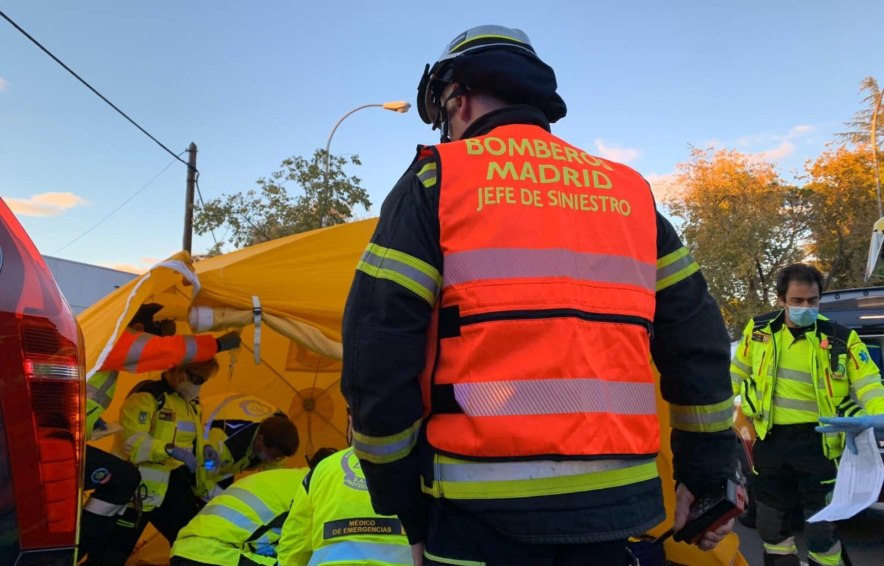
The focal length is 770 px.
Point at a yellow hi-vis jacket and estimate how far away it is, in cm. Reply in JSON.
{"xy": [157, 431], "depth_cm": 371.3}
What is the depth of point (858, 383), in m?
3.176
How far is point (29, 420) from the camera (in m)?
1.511
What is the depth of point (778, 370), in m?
3.378
